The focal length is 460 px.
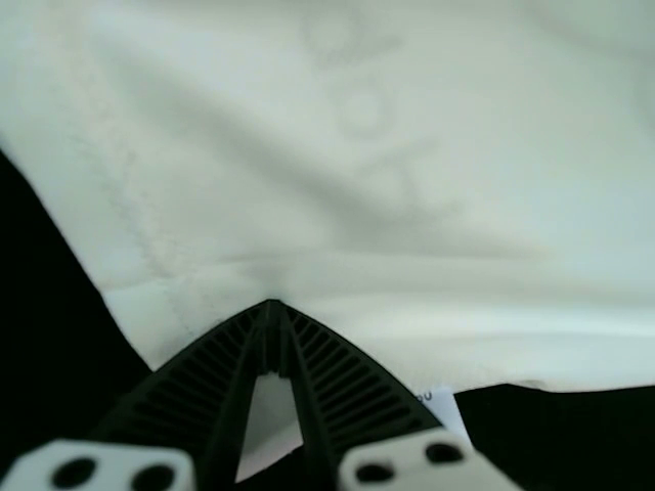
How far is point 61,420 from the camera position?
13.8 centimetres

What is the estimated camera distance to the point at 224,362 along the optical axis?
0.113 m

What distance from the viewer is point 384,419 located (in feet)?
0.313

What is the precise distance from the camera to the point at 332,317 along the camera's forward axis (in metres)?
0.153

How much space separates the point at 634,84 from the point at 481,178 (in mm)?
62

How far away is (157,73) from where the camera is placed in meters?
0.133

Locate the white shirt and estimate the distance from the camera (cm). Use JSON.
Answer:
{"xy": [338, 153], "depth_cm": 14.5}

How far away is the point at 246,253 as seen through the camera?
0.148m

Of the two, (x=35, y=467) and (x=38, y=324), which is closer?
(x=35, y=467)

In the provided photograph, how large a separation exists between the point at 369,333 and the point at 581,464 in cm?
9.1

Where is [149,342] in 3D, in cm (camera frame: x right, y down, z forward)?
(-5.2, 3.2, 14.6)

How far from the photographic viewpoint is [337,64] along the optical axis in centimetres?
14.3

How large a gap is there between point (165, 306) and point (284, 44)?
88mm

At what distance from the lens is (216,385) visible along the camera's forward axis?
106mm

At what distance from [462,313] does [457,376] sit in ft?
0.073

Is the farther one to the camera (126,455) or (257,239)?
(257,239)

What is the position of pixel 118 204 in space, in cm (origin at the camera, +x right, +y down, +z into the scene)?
(-5.9, -1.0, 13.8)
